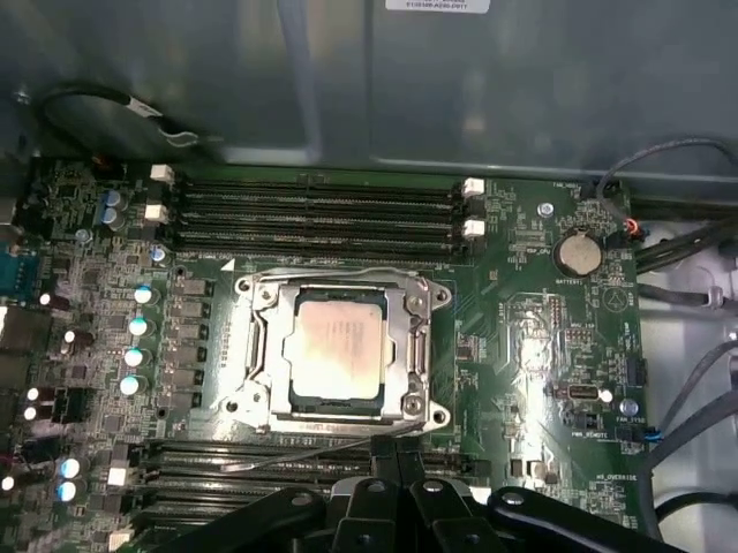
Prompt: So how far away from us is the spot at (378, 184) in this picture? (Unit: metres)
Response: Around 0.230 m

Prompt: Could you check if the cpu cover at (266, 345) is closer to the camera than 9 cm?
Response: No

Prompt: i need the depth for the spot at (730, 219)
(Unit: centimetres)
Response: Around 23.5 cm

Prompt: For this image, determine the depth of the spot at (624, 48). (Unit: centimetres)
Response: Around 14.6 cm

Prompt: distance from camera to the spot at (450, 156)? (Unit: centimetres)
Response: Around 22.0 cm

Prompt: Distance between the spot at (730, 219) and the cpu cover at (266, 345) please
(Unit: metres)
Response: Around 0.244 m

